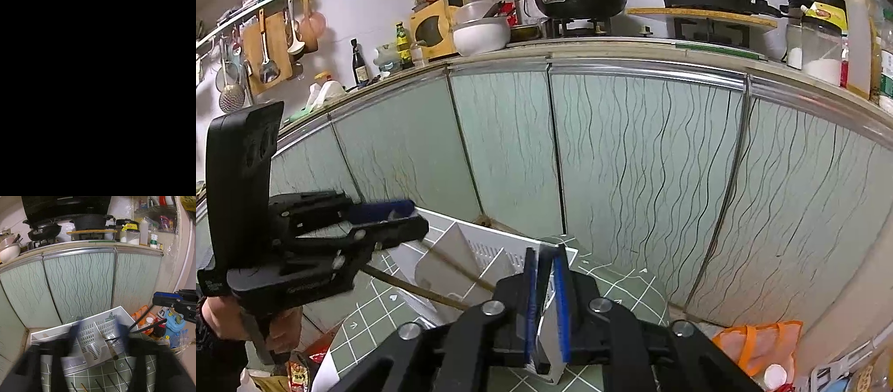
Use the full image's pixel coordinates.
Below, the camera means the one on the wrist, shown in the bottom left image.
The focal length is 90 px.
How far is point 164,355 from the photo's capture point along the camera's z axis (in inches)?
1.72

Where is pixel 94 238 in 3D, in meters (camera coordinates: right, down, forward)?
(-0.030, -0.497, 0.730)

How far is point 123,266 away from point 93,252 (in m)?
0.216

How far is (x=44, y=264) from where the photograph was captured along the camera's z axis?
47.3 centimetres

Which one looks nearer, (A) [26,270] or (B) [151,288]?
(A) [26,270]

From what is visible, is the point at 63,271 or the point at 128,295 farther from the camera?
the point at 128,295

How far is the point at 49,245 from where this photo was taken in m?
0.484

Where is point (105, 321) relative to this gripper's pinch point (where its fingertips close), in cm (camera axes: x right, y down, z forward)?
(2.1, 3.4, 11.2)

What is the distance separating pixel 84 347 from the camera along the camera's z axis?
26.6cm

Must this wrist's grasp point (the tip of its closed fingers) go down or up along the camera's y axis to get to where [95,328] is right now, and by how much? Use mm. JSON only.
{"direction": "down", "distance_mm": 47}

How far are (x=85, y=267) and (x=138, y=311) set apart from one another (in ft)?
1.760

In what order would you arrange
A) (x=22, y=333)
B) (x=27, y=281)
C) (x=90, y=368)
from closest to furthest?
(x=90, y=368) < (x=27, y=281) < (x=22, y=333)

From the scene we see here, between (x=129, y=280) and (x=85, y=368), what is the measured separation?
1.979ft

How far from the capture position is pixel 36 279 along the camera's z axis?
1.660ft

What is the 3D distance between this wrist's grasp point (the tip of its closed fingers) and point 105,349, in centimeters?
8.3

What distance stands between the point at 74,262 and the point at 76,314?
0.426m

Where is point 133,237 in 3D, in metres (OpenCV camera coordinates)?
(0.251, -0.405, 0.539)

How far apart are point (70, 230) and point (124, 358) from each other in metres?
1.173

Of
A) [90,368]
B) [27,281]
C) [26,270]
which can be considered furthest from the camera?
[27,281]

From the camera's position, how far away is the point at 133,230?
0.506 m

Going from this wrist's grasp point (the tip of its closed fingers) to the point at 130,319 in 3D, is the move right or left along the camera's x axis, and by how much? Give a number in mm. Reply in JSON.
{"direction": "right", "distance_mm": 78}

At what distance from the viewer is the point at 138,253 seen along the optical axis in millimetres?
543

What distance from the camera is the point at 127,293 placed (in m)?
0.706

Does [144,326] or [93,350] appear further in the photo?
[144,326]

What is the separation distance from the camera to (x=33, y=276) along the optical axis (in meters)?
0.489

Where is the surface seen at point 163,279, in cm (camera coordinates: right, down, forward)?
(55.5, -12.5, 64.2)

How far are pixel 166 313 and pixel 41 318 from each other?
1.147 meters
